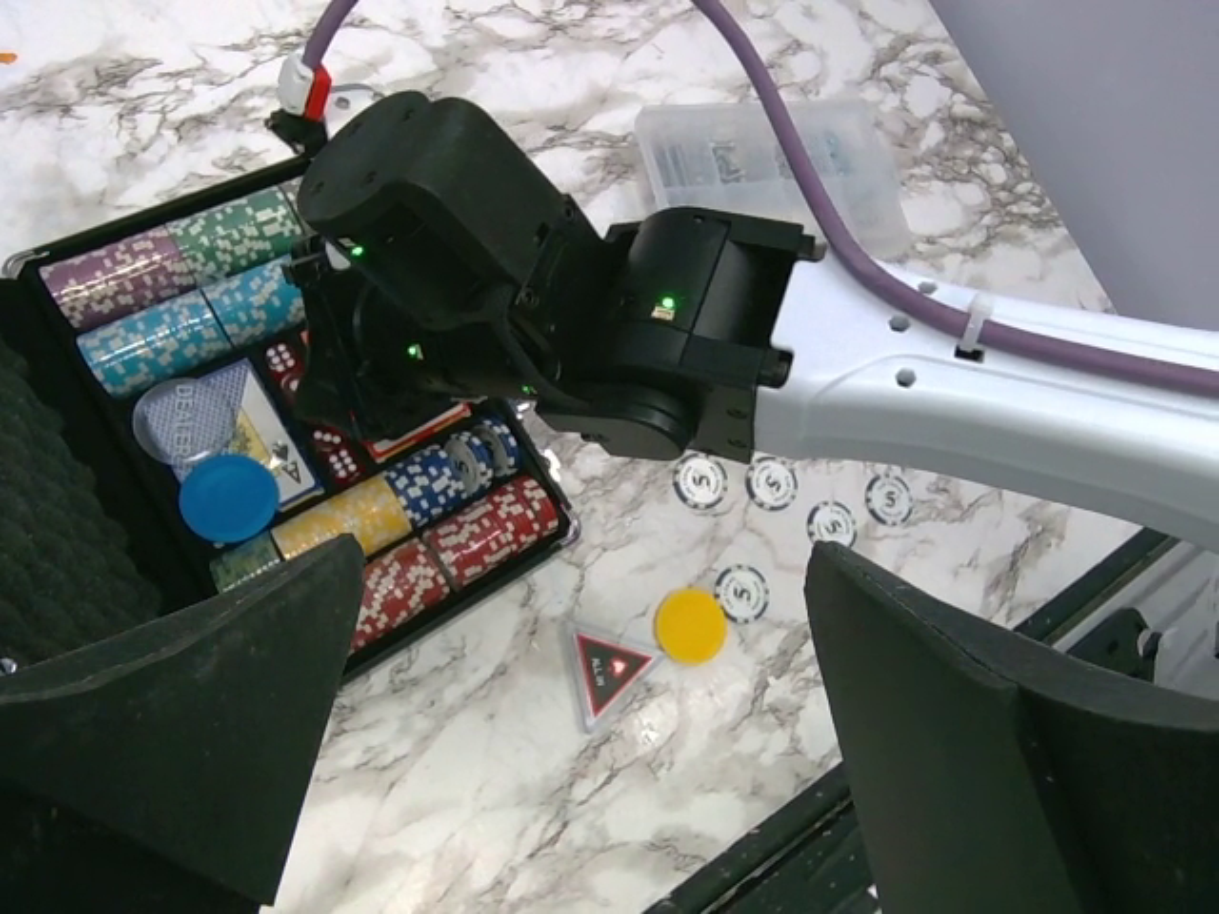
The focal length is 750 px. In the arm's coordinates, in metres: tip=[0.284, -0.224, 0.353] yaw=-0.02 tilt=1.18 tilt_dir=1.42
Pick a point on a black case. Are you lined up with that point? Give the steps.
Black case: pixel (138, 490)
Where the gripper would land if lowered vertically: (444, 644)
Error right in the picture: about -0.168 m
Error up in the picture: about 0.075 m
Picture right, in the arm's axes = (cos(yaw), sin(yaw)) = (cos(-0.02), sin(-0.02)) = (1.000, -0.020)
Picture up, in the arm's axes = (-sin(yaw), cos(yaw)) = (0.020, 1.000)
Move = error right * picture right + error up * picture up = -0.168 * (1.000, -0.020) + 0.075 * (0.020, 1.000) = (-0.167, 0.078) m
Goal = tip + move = (0.284, -0.224) + (-0.167, 0.078) = (0.117, -0.146) m
Distance to move = sqrt((-0.167)^2 + 0.078^2) = 0.184 m
Lined up (within 0.02 m)? 0.184 >= 0.02, so no
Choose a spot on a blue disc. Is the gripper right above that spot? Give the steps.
Blue disc: pixel (231, 494)
Where the gripper would land if lowered vertically: (444, 644)
Error right in the picture: about -0.124 m
Error up in the picture: about 0.078 m
Picture right, in the arm's axes = (cos(yaw), sin(yaw)) = (cos(-0.02), sin(-0.02)) = (1.000, -0.020)
Picture up, in the arm's axes = (-sin(yaw), cos(yaw)) = (0.020, 1.000)
Move = error right * picture right + error up * picture up = -0.124 * (1.000, -0.020) + 0.078 * (0.020, 1.000) = (-0.122, 0.080) m
Goal = tip + move = (0.284, -0.224) + (-0.122, 0.080) = (0.162, -0.144) m
Distance to move = sqrt((-0.122)^2 + 0.080^2) = 0.146 m
Lined up (within 0.02 m)? 0.146 >= 0.02, so no
